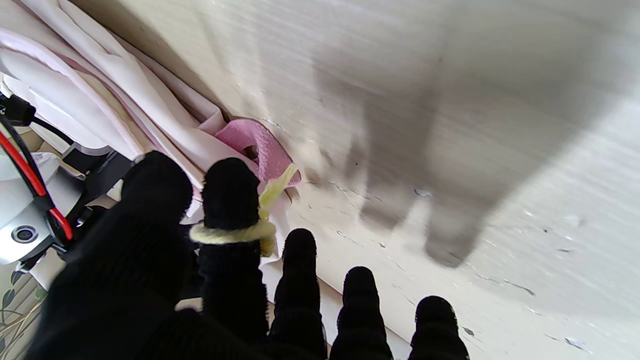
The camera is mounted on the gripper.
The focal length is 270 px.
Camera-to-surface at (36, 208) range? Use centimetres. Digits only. 17.2
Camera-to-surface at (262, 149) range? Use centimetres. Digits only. 17.1
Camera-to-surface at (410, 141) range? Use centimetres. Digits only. 10.0
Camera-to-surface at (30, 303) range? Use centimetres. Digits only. 51.3
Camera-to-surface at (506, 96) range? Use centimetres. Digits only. 6.8
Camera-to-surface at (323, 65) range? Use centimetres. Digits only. 9.8
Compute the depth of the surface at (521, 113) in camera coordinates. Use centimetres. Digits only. 6.9
